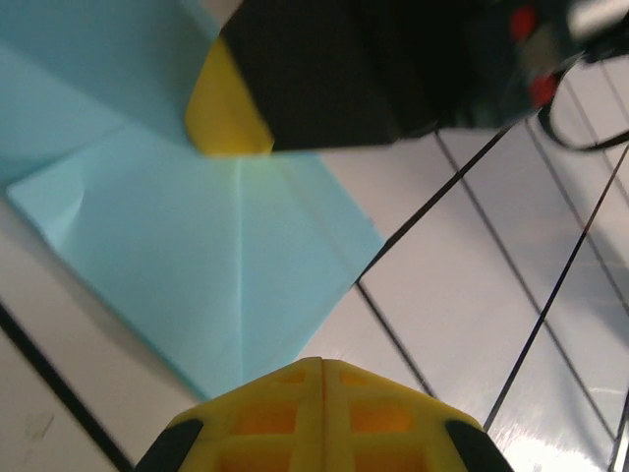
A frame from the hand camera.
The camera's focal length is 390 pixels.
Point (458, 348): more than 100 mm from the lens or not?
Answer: yep
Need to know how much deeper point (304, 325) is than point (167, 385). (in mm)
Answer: About 29 mm further away.
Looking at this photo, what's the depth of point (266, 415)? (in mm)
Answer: Looks like 73 mm.
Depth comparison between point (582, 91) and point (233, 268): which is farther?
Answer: Probably point (582, 91).
